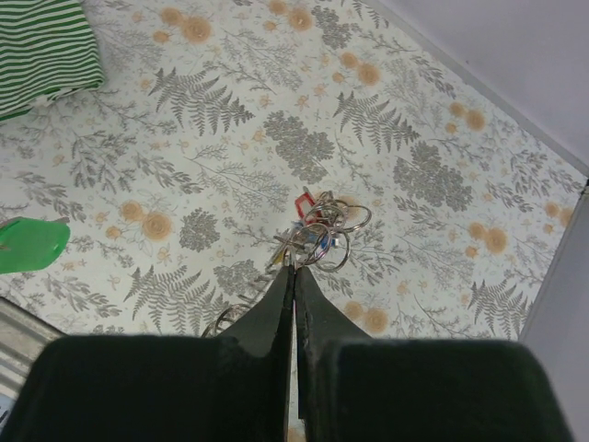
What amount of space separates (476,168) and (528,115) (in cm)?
16.6

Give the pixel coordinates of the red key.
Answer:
(305,200)

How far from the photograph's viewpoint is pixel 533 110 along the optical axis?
67.2 cm

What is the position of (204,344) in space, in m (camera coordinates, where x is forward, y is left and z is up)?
(0.034, 0.009, -0.011)

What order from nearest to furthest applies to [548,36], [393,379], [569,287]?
[393,379] < [548,36] < [569,287]

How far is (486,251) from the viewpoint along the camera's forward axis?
2.048 ft

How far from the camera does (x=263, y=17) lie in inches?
23.08

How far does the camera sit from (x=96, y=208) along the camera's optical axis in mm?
496

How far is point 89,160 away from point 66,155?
0.100 feet

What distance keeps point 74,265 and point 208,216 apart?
0.189 m

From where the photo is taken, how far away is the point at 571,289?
637 millimetres

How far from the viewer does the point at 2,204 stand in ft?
1.548

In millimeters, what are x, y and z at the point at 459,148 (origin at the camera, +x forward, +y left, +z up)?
(638, -288, 136)

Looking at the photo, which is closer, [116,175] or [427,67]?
[116,175]

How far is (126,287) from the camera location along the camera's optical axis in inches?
19.40

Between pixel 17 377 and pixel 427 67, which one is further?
pixel 427 67

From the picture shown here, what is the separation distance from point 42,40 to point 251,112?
11.85 inches

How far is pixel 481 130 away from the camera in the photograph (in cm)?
65.3

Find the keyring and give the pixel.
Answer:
[322, 228]
